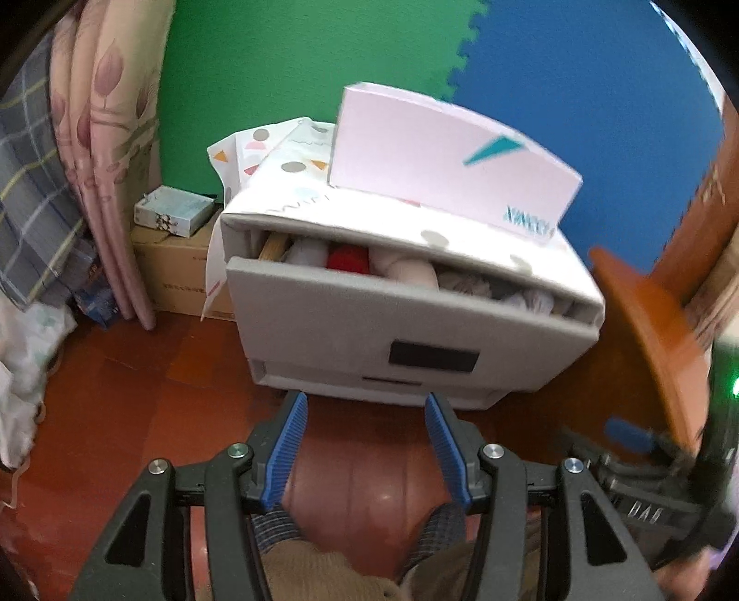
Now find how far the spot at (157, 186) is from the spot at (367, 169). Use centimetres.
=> ~60.7 cm
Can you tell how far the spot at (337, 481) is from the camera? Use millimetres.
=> ~459 mm
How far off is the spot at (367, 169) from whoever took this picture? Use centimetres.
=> ~25.1 cm
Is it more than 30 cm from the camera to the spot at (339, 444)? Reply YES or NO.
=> YES
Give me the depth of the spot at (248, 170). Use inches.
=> ~15.3 in
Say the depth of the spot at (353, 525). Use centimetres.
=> ~41.0 cm
